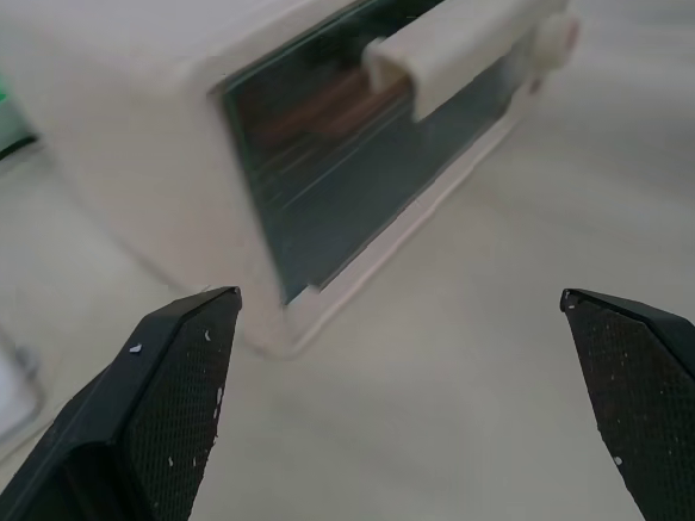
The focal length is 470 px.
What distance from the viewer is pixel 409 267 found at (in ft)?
1.016

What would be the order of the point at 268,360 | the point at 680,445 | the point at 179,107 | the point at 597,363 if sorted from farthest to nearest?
the point at 268,360, the point at 179,107, the point at 597,363, the point at 680,445

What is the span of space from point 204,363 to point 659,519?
0.076 m

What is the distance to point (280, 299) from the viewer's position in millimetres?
250

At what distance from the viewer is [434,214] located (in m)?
0.338

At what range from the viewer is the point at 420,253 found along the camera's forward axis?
31.7 cm

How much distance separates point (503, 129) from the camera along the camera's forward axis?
1.162 feet

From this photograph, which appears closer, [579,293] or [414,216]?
[579,293]

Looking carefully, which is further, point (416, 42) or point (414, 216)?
point (414, 216)

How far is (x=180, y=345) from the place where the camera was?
73mm

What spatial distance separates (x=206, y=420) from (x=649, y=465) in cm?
7.2

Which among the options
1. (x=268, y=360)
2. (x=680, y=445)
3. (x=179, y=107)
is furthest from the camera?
(x=268, y=360)

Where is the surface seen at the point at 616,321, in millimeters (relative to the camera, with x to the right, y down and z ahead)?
(48, 11, 81)

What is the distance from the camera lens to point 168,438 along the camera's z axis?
67 mm

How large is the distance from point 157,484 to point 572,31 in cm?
36.0

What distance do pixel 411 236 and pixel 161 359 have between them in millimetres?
271

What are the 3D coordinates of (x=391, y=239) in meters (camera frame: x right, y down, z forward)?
(0.030, -0.014, 0.316)

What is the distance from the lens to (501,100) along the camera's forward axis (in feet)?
1.126

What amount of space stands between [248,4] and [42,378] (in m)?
0.237

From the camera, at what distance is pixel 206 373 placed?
8.3cm

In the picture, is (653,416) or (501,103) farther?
(501,103)

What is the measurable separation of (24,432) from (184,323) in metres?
0.257

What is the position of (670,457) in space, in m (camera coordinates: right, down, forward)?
(0.048, 0.029, 0.066)
